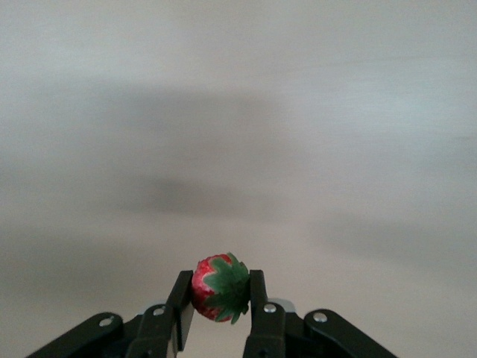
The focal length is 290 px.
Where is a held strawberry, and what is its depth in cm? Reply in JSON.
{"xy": [220, 288], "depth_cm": 13.6}
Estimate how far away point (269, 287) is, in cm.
31.3
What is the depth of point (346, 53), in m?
0.246
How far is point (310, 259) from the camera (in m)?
0.299
